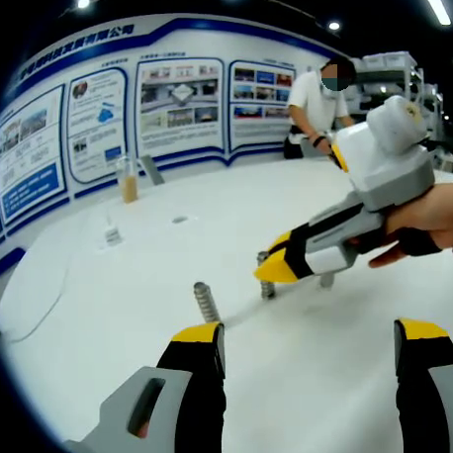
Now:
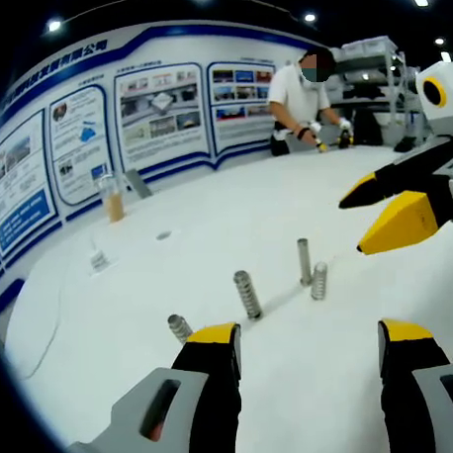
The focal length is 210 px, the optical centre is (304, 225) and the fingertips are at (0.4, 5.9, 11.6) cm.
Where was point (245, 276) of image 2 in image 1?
[267, 256]
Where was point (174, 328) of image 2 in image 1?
[198, 294]
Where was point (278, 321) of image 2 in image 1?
[285, 307]
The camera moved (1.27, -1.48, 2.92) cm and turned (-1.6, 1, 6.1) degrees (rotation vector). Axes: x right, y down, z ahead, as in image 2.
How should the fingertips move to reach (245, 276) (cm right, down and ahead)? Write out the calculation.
Same point in image 1: (267, 256)
Lens distortion: small
Without the rotation = (267, 256) rotated by (1.6, -1, -6.1) degrees = (267, 254)
Shift in x = 267 - 245 = 22 px
Pixels from centre = 267 - 304 = -37 px
Depth = (focal length · move right - pixels from centre · move ahead) / shift = (210 · 1.27 - (-37) · 2.92) / 22 = (266.7 - (-108.04)) / 22 = 374.74 / 22 = 17.0 cm
Right of the camera ≈ -5.0 cm
Down from the camera ≈ 4.3 cm
From the fingertips = (right, down, depth) - fingertips = (-5.0, 4.3, 17.0) - (0.4, 5.9, 11.6) = (-5.4, -1.6, 5.4) cm
If I closed now, would that point be between the fingertips? no
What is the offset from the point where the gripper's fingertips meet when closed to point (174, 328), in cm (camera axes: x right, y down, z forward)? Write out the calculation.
Same point in image 1: (198, 294)
Lens distortion: too large to triangulate
Depth ≈ 12.3 cm
Right of the camera ≈ -9.9 cm
Down from the camera ≈ 7.8 cm
From the fingertips = (right, down, depth) - fingertips = (-9.9, 7.8, 12.3) - (0.4, 5.9, 11.6) = (-10.3, 1.9, 0.7) cm
If I closed now, would that point be between the fingertips? no
